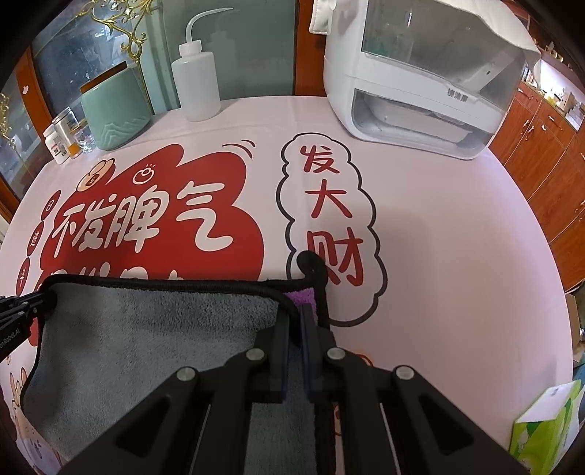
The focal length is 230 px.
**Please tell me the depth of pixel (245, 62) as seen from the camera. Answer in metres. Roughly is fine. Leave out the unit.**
0.29

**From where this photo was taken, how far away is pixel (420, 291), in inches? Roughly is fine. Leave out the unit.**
6

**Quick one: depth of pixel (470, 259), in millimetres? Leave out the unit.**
170

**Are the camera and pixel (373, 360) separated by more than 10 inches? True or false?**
False

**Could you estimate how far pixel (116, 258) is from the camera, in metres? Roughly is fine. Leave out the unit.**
0.16

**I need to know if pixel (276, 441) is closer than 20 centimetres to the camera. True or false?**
True

